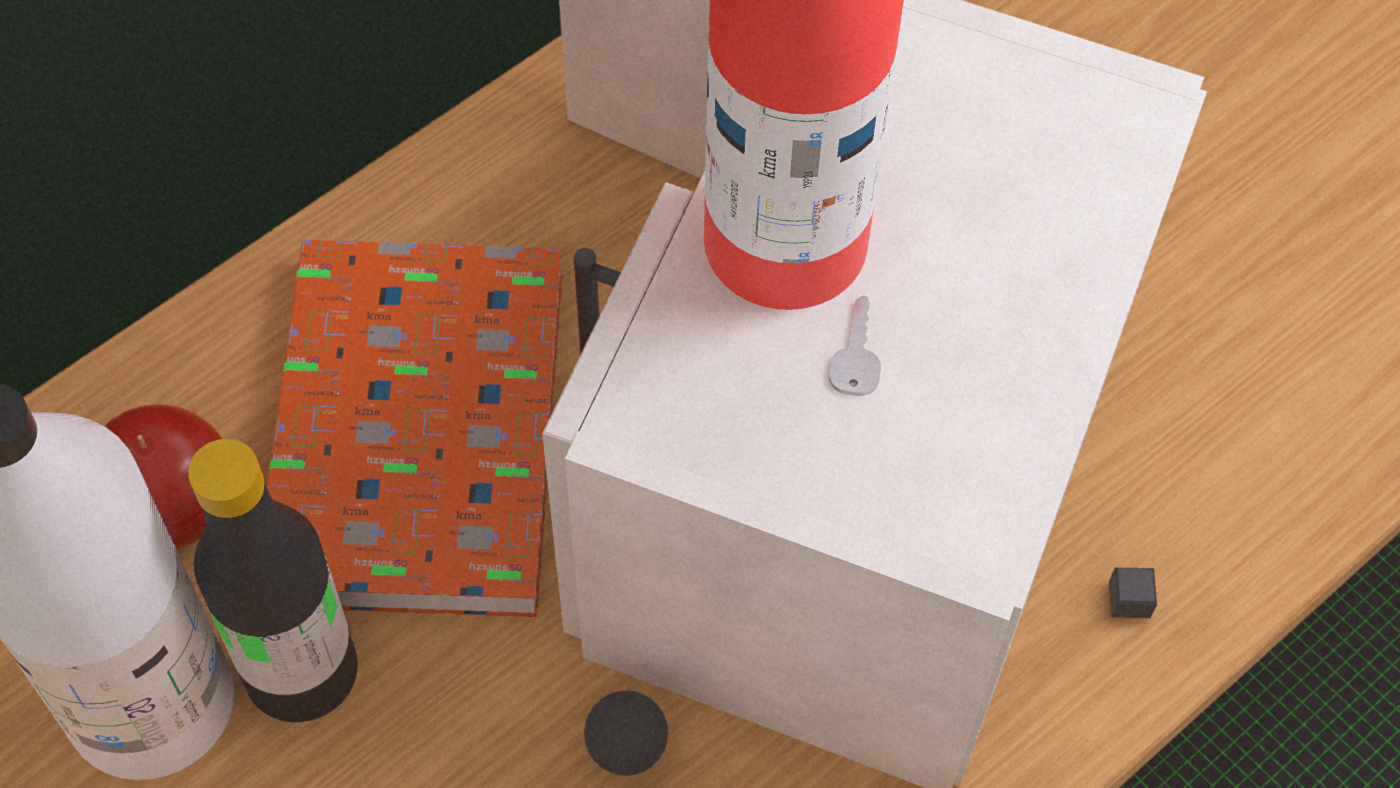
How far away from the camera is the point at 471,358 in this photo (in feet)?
4.045

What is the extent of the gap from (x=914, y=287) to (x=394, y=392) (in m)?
0.337

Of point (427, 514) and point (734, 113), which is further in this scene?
point (427, 514)

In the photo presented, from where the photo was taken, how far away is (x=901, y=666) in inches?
40.34

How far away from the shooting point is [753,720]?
1.158 m

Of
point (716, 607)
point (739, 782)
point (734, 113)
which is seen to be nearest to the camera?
point (734, 113)

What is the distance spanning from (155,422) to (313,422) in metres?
0.090

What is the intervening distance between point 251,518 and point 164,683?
124 millimetres

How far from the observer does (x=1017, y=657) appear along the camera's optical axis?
1179mm

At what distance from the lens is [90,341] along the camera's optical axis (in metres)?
1.732

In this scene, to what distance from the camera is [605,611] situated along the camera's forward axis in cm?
110.8

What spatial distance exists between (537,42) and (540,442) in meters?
0.745

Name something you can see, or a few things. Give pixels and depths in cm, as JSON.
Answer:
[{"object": "book", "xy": [421, 421], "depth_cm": 121.4}, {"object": "ball", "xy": [626, 733], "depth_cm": 111.3}]

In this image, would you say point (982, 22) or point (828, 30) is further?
point (982, 22)

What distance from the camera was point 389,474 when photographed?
119.8 centimetres

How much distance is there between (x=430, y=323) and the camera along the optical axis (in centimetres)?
124.3

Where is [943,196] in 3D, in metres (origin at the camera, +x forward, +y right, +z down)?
(1.043, 0.114, -0.092)

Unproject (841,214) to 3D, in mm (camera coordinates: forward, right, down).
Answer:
(953, 60, -77)
